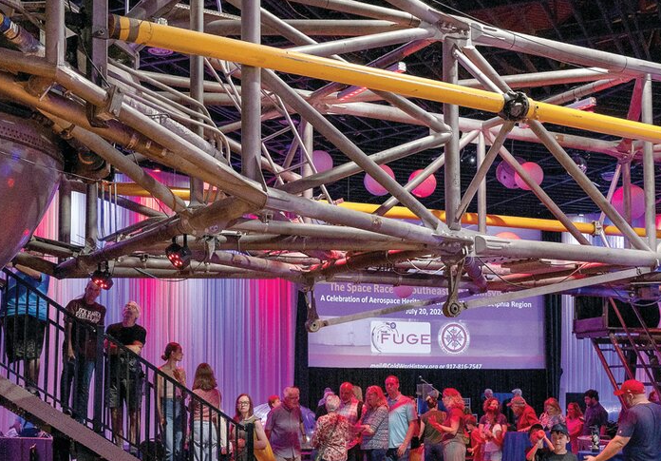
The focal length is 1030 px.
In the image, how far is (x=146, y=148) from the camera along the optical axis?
581 cm

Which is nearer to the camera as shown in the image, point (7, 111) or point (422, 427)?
point (7, 111)

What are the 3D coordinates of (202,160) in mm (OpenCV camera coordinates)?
(-736, -404, 5863)

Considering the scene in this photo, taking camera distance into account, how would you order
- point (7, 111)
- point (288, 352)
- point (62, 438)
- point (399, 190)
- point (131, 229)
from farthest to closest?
point (288, 352) → point (62, 438) → point (131, 229) → point (399, 190) → point (7, 111)

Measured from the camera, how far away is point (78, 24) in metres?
5.27

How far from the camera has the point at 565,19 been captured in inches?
641

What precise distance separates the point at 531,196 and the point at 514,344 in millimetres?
4113

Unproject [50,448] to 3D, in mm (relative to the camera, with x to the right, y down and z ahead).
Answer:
(-4748, 3692, 17199)

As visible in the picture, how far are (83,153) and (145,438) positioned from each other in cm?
767

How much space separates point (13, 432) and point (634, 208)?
12.4 metres

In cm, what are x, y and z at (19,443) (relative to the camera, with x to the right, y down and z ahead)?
(-531, 363, 1725)

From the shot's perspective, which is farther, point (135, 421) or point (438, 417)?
point (438, 417)

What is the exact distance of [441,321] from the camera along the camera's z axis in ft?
89.2

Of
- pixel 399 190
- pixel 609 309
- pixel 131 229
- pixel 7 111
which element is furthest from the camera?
pixel 609 309

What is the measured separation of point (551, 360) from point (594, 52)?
837 inches

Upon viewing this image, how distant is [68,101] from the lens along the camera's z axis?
5.10 m

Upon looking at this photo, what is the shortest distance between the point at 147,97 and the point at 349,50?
59.7 inches

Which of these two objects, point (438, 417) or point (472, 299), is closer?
point (472, 299)

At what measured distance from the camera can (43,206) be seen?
18.8 ft

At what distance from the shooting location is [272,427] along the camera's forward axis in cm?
1556

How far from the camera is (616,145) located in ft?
37.7

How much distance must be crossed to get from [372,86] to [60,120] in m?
2.08

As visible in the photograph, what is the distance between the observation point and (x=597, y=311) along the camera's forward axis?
19.9 metres
